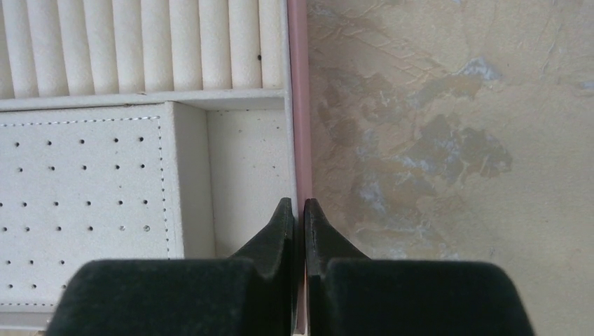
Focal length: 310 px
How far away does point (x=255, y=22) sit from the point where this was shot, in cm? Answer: approximately 13.0 centimeters
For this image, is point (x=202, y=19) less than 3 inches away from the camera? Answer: no
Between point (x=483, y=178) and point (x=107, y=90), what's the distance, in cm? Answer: approximately 21.5 centimeters
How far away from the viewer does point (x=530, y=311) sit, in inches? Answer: approximately 7.9 inches
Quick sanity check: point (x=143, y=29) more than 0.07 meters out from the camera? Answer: yes
